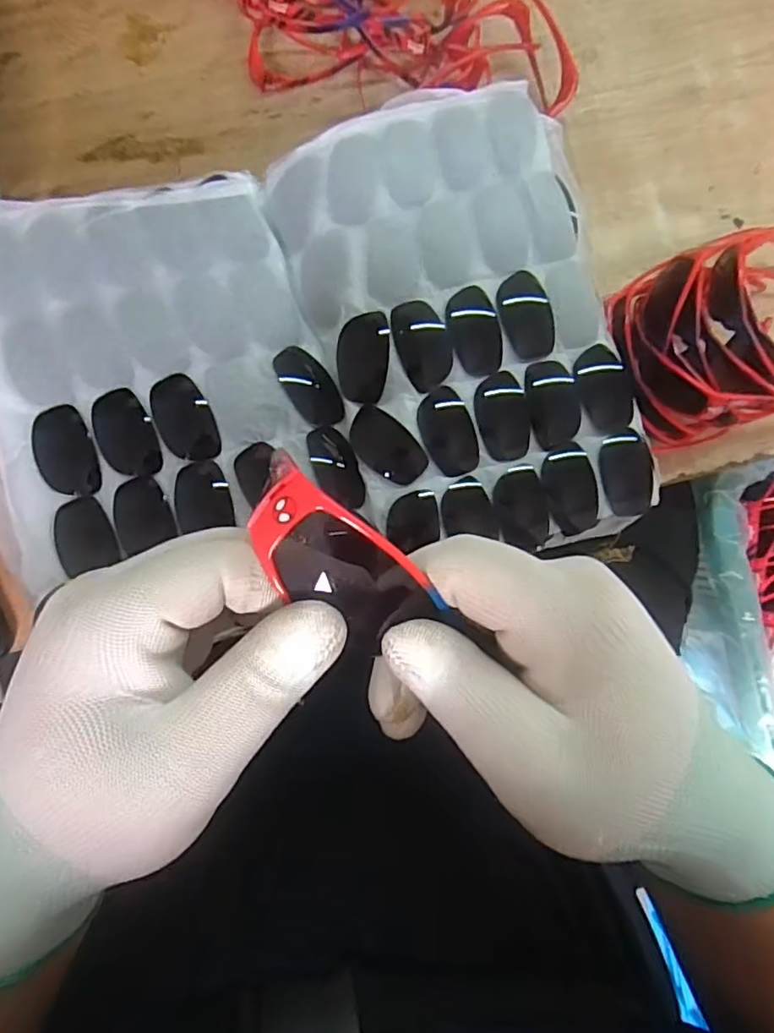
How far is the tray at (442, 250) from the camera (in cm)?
38.4
